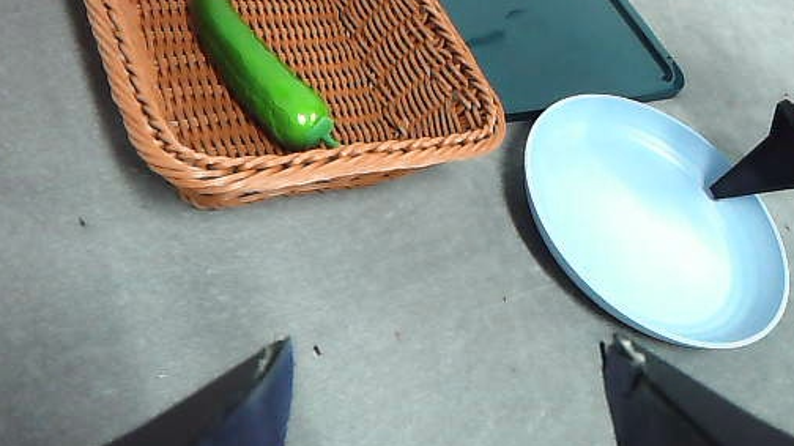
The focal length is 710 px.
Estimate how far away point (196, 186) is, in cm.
29.8
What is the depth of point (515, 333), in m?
0.396
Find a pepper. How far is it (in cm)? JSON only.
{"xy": [260, 71], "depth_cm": 37.3}
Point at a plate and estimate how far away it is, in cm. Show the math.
Location: (676, 292)
Edge pixels: (553, 105), (753, 343)
Size in pixels = sqrt((753 - 553)^2 + (343 - 105)^2) = 311 px
Physical size: about 19.7 cm
Distance = focal length * physical size / size in pixels = 710 * 19.7 / 311 = 45.0 cm
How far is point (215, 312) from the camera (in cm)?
33.4
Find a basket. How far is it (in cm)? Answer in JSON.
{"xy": [125, 43], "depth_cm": 32.2}
